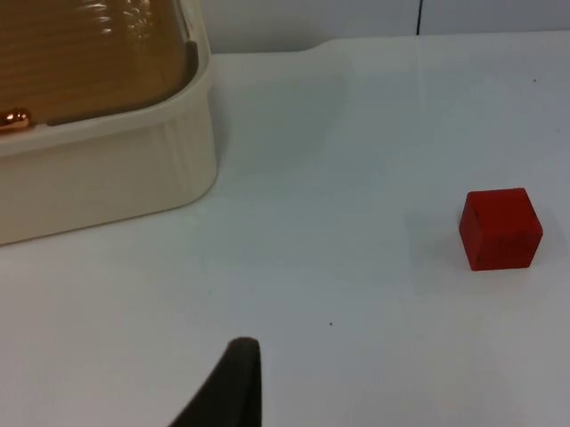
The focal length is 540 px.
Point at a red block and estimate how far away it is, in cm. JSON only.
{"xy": [500, 229], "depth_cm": 45.1}
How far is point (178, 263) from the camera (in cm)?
51.5
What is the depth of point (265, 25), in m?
0.76
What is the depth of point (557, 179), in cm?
55.2
